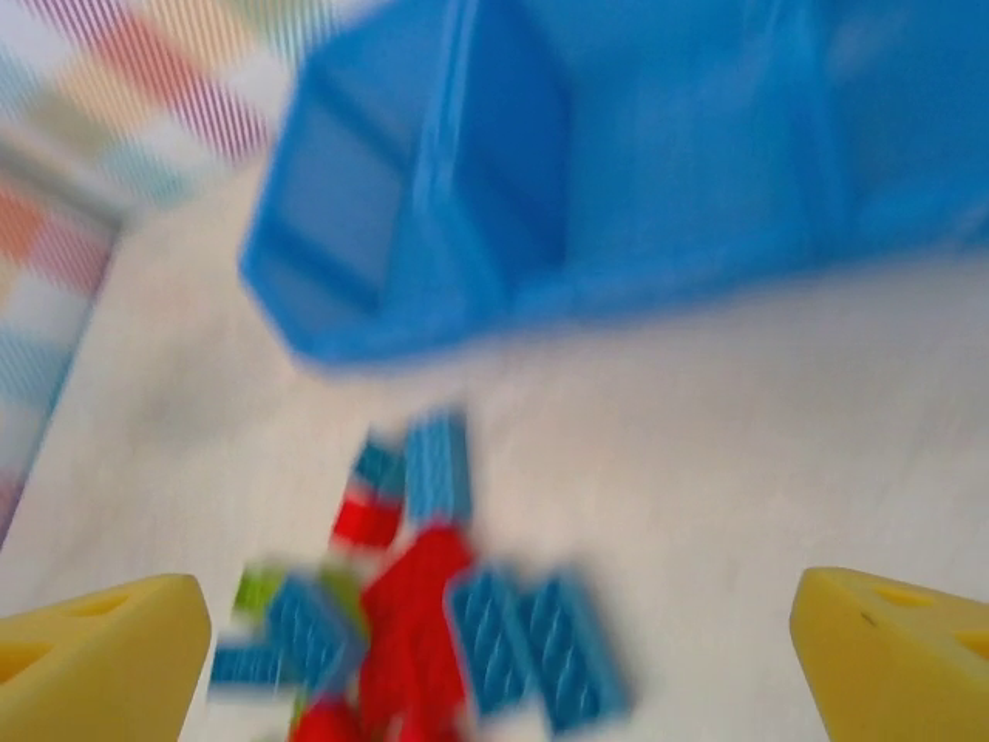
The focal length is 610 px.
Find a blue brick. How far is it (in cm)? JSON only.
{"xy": [438, 467], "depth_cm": 33.9}
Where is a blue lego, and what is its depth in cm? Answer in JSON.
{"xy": [581, 687], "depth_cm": 25.2}
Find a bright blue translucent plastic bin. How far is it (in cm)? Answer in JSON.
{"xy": [492, 163], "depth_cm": 32.6}
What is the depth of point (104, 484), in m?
0.575
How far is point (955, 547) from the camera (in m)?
0.215
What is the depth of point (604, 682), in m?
0.248
